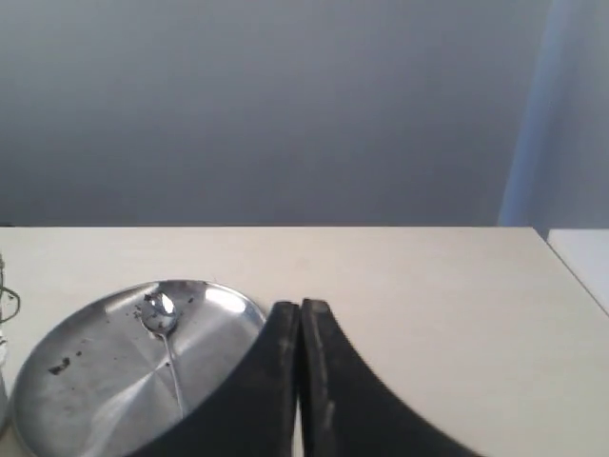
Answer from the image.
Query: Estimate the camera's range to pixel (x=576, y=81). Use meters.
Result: It's roughly 0.87 m from the lens.
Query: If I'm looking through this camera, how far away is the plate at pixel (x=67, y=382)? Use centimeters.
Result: I'd estimate 48 cm.
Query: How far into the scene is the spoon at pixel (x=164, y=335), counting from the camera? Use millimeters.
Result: 538 mm from the camera.
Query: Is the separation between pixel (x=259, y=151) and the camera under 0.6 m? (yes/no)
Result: No
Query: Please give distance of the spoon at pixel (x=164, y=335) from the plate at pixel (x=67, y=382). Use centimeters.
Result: Estimated: 10 cm.
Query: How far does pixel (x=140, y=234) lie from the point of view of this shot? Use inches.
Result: That's 29 in.
